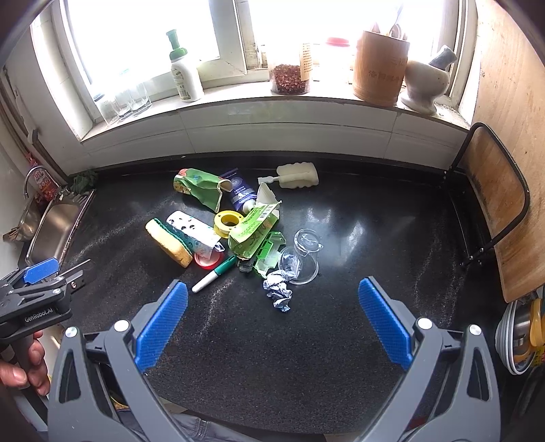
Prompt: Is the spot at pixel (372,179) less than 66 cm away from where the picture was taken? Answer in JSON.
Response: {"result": true}

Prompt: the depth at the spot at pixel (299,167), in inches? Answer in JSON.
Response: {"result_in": 16.5}

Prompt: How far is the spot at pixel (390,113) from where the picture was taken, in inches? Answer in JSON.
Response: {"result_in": 12.3}

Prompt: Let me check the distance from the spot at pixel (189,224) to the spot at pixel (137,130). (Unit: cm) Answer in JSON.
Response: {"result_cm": 31.3}

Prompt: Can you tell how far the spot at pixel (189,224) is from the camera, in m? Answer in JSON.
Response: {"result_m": 0.361}

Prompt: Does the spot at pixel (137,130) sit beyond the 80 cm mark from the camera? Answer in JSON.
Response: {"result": false}

